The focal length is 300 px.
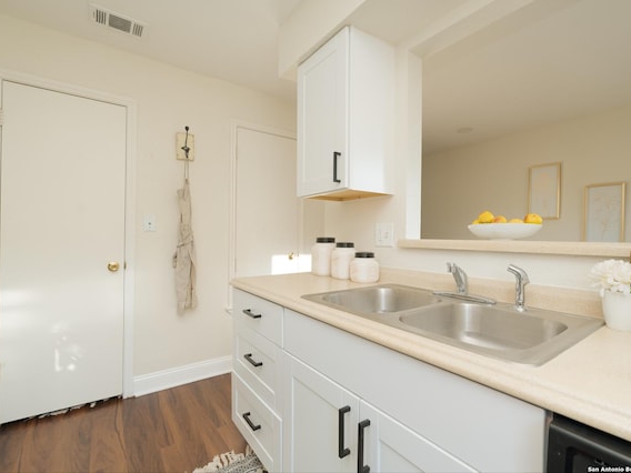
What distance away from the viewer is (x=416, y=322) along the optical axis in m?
0.94

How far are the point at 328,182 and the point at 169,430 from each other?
1.68 m

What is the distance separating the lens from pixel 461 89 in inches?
102

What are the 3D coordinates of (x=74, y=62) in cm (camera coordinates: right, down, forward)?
(-153, -111, 199)

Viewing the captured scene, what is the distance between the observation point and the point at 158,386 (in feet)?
7.33

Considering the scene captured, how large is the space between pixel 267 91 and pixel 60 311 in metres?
2.22

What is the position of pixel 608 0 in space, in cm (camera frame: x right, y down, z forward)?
(161, -130, 159)

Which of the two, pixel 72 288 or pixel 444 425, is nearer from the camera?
pixel 444 425

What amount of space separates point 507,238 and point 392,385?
829 mm

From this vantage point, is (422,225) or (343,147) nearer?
(343,147)

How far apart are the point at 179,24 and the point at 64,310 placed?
1909mm

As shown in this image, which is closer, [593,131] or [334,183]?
[334,183]

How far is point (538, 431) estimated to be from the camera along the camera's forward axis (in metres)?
0.47

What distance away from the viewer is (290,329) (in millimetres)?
1110

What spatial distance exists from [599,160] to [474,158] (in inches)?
55.0

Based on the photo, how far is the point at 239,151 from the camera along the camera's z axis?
2.57 meters

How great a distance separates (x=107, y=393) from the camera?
2.08 metres

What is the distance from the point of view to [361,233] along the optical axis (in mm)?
1747

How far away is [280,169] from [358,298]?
180cm

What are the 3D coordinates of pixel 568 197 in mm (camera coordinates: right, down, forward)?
(2782, -434, 3205)

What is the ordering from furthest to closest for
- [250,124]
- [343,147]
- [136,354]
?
1. [250,124]
2. [136,354]
3. [343,147]

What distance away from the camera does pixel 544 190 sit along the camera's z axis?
3.40 metres

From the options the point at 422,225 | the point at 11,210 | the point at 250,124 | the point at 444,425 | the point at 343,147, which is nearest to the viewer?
the point at 444,425
